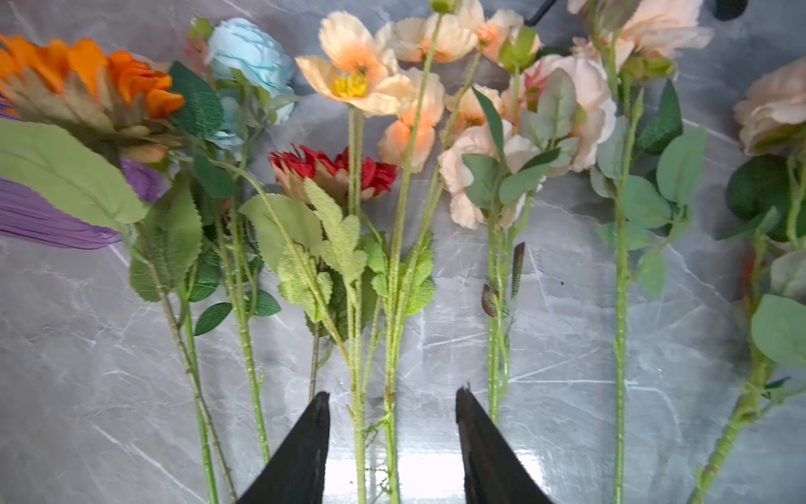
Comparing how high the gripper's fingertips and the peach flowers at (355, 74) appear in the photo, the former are lower.
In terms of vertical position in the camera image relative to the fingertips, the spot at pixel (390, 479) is further down.
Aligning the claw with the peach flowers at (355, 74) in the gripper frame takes 2.6 cm left and 9.8 cm up.
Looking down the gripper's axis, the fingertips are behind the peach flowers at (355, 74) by 13.8 cm.
